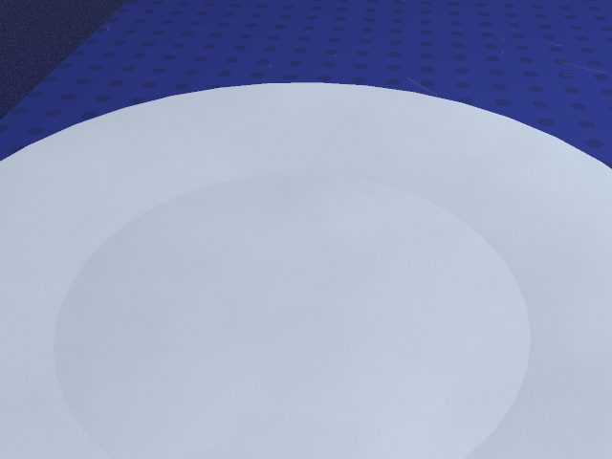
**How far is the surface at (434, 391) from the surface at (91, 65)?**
29 cm.

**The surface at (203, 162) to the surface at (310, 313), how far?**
10 cm.

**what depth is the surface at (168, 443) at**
18 cm.

